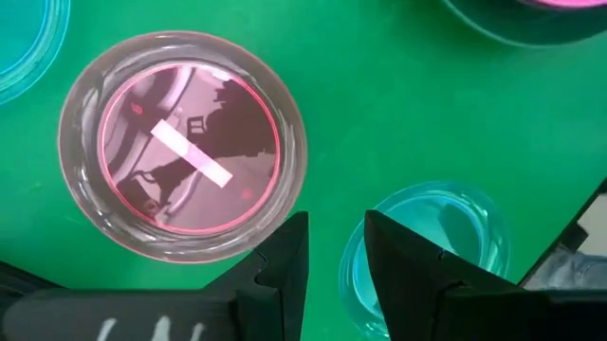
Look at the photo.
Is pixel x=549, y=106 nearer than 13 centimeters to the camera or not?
No

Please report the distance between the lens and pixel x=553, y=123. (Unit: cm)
Looks like 27.5 centimeters.

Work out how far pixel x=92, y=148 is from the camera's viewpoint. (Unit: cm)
Close to 20.6 centimeters.

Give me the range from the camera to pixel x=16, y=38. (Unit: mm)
The depth is 186 millimeters.

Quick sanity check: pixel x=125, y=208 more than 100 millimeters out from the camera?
Yes

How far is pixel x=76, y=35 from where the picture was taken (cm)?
Roughly 19.1 centimeters.

